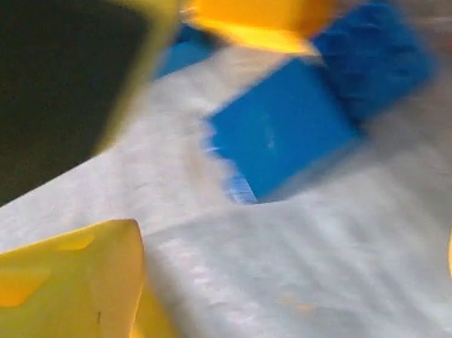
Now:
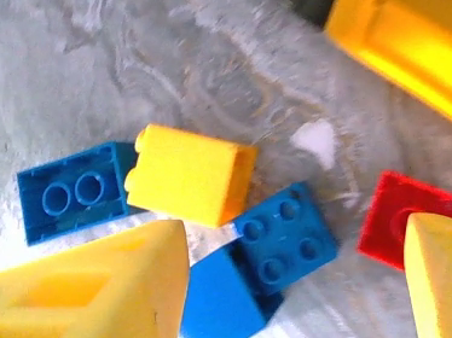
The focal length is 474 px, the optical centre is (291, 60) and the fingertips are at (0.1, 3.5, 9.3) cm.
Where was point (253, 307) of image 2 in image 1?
[336, 120]
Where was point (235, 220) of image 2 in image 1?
[312, 36]
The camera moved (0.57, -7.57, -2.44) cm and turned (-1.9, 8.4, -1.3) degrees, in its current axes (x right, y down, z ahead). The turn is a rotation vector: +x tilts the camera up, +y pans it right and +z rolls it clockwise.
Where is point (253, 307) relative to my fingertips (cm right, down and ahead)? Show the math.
Same point in image 1: (336, 120)
Lens distortion: small
Corrected for the turn = (336, 120) rotated by (1.9, -8.4, 1.3) degrees = (265, 104)
Parallax in y = 104 - 307 = -203 px
Pixels from centre = 104 - 60 = 44 px
Depth = (focal length * move down - pixels from centre * move ahead) / parallax = (474 * (-7.57) - 44 * (-2.44)) / (-203) = (-3588.18 - (-107.36)) / (-203) = -3480.82 / (-203) = 17.1 cm
Right of the camera = (x - centre x) * depth / focal length = (253 - 291) * 17.1 / 474 = -1.4 cm
Down from the camera = (y - centre y) * depth / focal length = (307 - 60) * 17.1 / 474 = 8.9 cm
From the fingertips = (right, down, depth) - fingertips = (-1.4, 8.9, 17.1) - (0.1, 3.5, 9.3) = (-1.5, 5.4, 7.8) cm
Between the fingers? no
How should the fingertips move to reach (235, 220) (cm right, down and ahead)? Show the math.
Same point in image 1: (312, 36)
Lens distortion: small
Corrected for the turn = (312, 36) rotated by (1.9, -8.4, 1.3) degrees = (243, 20)
Parallax in y = 20 - 220 = -200 px
Pixels from centre = 20 - 60 = -40 px
Depth = (focal length * move down - pixels from centre * move ahead) / parallax = (474 * (-7.57) - (-40) * (-2.44)) / (-200) = (-3588.18 - 97.6) / (-200) = -3685.78 / (-200) = 18.4 cm
Right of the camera = (x - centre x) * depth / focal length = (235 - 291) * 18.4 / 474 = -2.2 cm
Down from the camera = (y - centre y) * depth / focal length = (220 - 60) * 18.4 / 474 = 6.2 cm
From the fingertips = (right, down, depth) - fingertips = (-2.2, 6.2, 18.4) - (0.1, 3.5, 9.3) = (-2.3, 2.7, 9.1) cm
Between the fingers? no
